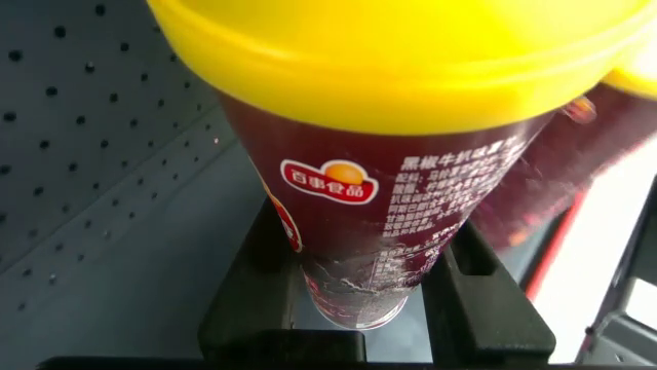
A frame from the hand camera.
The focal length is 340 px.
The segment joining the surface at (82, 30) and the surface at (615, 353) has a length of 60.0 cm.
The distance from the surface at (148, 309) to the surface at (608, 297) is 53.0 cm.
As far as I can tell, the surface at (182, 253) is 28.6 cm from the camera.
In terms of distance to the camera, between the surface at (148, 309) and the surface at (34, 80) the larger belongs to the surface at (148, 309).
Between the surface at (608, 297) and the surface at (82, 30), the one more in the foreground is the surface at (82, 30).
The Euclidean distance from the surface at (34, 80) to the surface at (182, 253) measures 15.9 cm.
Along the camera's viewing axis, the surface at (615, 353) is 39.9 cm out.
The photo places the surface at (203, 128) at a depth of 30.1 cm.
